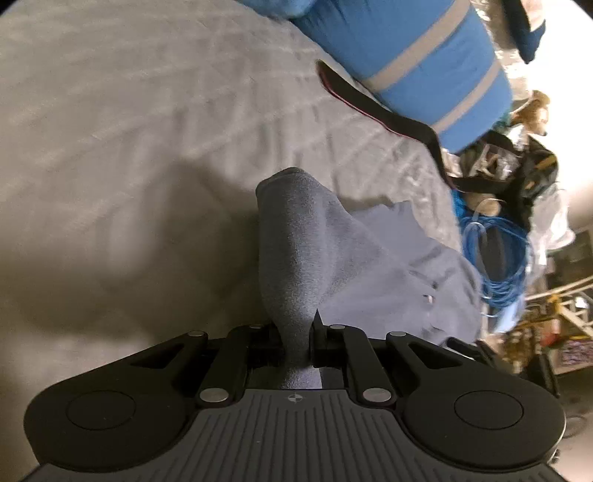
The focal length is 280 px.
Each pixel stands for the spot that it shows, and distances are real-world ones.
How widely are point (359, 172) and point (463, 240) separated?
494mm

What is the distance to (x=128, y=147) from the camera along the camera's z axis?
5.48 inches

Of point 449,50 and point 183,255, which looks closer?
point 183,255

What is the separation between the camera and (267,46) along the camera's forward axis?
26.3 cm

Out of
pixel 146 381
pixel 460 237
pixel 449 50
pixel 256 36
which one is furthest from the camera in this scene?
pixel 460 237

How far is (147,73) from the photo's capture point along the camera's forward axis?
0.158 meters

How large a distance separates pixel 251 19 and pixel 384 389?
0.399 meters

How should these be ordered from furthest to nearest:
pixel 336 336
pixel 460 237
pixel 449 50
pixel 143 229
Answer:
pixel 460 237
pixel 449 50
pixel 143 229
pixel 336 336

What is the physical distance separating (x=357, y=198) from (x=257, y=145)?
0.149 m

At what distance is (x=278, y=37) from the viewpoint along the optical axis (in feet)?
0.949

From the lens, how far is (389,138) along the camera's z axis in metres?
0.466

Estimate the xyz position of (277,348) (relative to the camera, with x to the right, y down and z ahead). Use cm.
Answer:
(-0.6, 3.4, 9.2)

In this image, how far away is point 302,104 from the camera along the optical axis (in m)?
0.279

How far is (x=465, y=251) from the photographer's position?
65.3cm

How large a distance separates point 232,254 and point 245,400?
0.405ft

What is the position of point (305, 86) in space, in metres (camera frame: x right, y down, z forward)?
(0.014, -0.200, 0.296)

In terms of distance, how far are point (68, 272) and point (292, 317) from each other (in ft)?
0.368

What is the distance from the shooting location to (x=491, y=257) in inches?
27.32

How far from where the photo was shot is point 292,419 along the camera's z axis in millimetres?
54

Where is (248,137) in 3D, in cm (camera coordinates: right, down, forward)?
(-3.7, -9.1, 20.7)

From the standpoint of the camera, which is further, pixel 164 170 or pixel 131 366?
pixel 164 170

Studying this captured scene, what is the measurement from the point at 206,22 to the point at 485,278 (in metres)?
0.833
